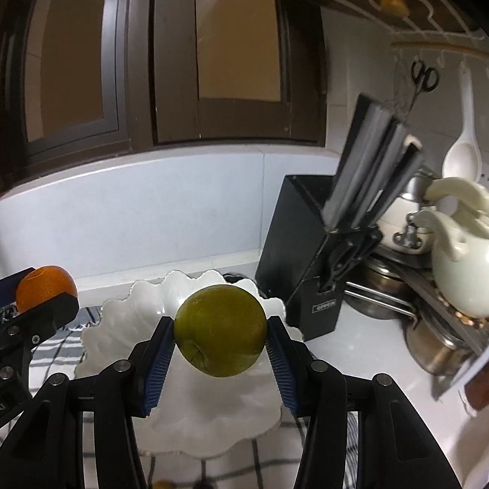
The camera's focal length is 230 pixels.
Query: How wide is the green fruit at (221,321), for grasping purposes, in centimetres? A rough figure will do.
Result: About 5 cm, judging by the image.
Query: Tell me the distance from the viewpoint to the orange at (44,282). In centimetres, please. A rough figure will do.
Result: Roughly 11 cm.
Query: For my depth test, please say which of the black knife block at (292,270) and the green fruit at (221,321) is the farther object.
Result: That's the black knife block.
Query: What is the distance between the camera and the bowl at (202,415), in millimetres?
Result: 235 mm from the camera.
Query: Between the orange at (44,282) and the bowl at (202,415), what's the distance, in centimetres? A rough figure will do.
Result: I get 23 cm.
